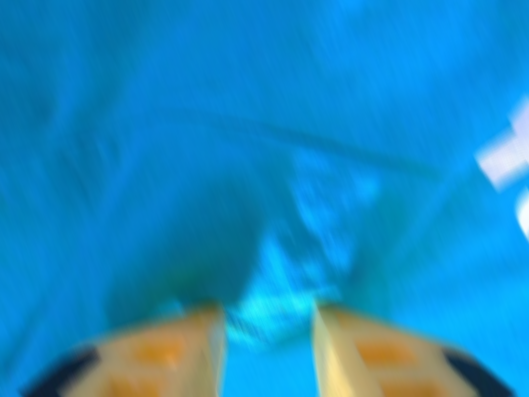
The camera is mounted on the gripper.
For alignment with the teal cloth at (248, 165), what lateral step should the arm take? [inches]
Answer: That's 0.2 inches to the left.
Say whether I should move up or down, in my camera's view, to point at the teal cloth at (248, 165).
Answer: Up, as the camera sees it.
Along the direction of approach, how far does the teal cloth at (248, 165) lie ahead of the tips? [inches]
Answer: Around 0.3 inches to go.
